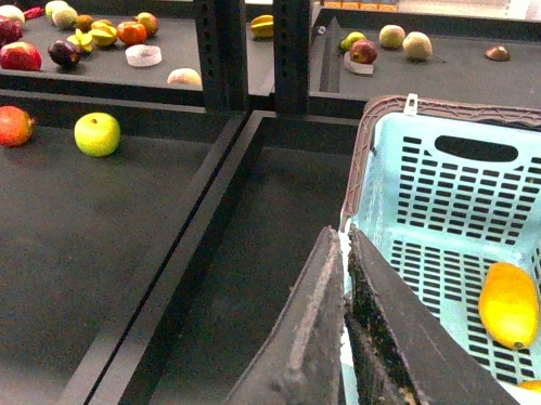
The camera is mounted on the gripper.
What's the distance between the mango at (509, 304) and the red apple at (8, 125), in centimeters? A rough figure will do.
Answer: The estimated distance from the red apple at (8, 125) to the mango at (509, 304) is 92cm.
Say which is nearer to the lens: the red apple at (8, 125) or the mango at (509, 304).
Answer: Of the red apple at (8, 125) and the mango at (509, 304), the one in front from the camera's view is the mango.
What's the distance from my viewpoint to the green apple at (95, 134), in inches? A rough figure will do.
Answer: From where the picture was taken, the green apple at (95, 134) is about 32in away.
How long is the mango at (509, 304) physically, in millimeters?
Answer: Along its longest axis, the mango at (509, 304) measures 104mm.
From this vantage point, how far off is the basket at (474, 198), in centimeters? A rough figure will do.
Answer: Looking through the camera, the basket at (474, 198) is about 60cm away.
